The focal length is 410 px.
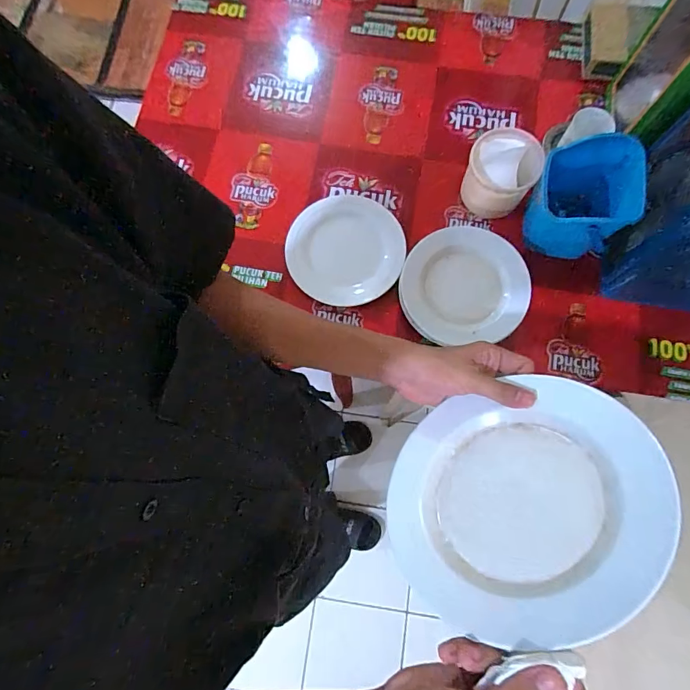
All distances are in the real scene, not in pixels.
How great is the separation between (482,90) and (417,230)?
0.388 metres

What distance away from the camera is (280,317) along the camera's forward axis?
1.398 feet

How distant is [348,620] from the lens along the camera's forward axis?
1.304 meters

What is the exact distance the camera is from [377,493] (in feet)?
4.608

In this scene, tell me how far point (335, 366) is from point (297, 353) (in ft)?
0.142

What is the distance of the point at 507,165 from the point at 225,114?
0.606m

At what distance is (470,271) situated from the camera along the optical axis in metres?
0.737

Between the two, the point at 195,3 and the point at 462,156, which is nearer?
the point at 462,156

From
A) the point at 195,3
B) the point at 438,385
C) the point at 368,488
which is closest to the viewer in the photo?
the point at 438,385

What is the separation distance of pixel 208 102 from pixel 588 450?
0.986 metres

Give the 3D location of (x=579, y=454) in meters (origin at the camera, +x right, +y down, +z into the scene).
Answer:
(0.195, 0.091, 0.343)

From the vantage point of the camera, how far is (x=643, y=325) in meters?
0.759

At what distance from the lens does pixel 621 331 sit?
764 millimetres

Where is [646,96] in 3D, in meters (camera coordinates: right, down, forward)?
(0.615, -0.507, 0.838)

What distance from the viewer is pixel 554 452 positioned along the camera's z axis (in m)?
0.358

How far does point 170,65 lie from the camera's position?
0.917m

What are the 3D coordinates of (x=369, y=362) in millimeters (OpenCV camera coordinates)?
(26, 18, 426)

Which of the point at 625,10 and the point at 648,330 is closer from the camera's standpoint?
the point at 648,330

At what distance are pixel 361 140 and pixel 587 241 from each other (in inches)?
19.27

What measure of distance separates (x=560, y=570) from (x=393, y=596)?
3.906 feet

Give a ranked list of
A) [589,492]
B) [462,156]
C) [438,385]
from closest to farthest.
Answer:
1. [589,492]
2. [438,385]
3. [462,156]

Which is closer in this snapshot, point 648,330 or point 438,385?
point 438,385

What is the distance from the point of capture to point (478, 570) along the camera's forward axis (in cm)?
33.0
